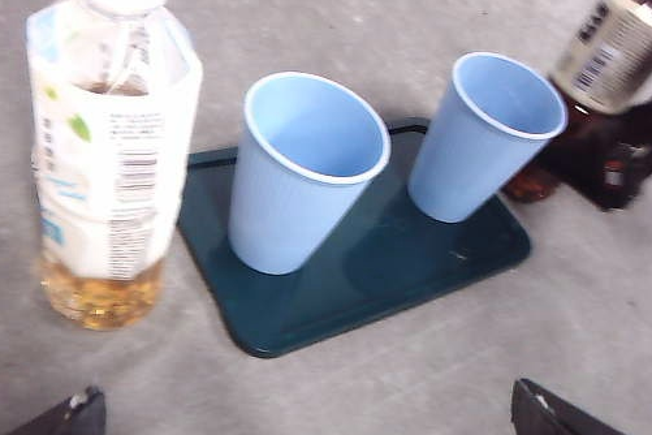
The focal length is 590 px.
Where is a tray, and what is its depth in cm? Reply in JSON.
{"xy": [388, 258], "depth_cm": 42.4}
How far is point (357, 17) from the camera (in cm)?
59.8
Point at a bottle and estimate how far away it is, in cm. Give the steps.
Pixel: (113, 63)
Endpoints: (34, 139), (190, 132)
Size in pixels = sqrt((190 - 34)**2 + (139 - 132)**2) = 156 px
Real size ~ 5.9 cm
Distance = focal length * real size / size in pixels = 590 * 5.9 / 156 = 22.3 cm
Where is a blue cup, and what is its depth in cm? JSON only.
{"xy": [499, 128], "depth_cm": 37.6}
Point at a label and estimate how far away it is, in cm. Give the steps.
Pixel: (620, 43)
Endpoints: (579, 29), (648, 77)
Size in pixels = sqrt((648 - 579)**2 + (77 - 29)**2) = 84 px
Real size ~ 5.7 cm
Distance = focal length * real size / size in pixels = 590 * 5.7 / 84 = 40.0 cm
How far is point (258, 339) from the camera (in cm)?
35.2
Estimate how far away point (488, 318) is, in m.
0.43
